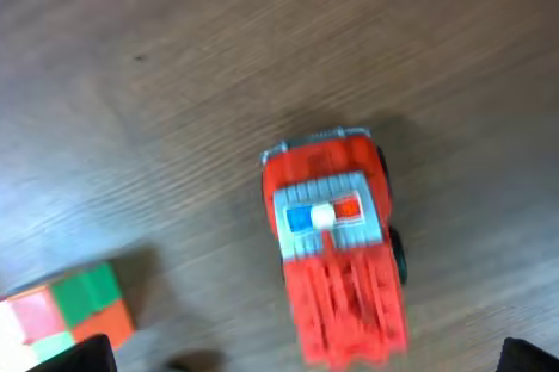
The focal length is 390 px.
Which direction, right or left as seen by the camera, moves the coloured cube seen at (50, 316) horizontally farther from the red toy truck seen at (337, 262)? left
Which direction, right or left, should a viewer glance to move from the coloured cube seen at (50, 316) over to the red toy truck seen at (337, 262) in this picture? right
